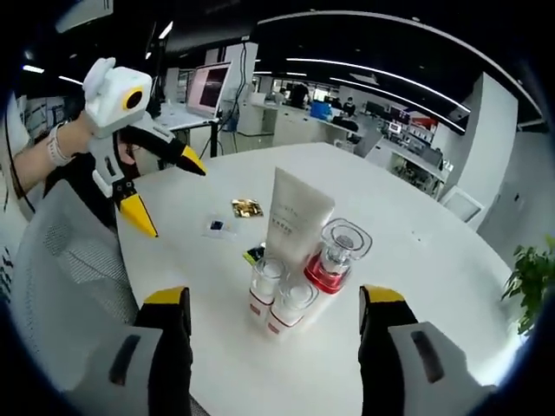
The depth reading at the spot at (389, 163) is 2.01m.
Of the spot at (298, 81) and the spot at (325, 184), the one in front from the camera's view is the spot at (325, 184).
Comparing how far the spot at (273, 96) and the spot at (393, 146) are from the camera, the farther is the spot at (273, 96).
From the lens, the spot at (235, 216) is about 0.39m away.
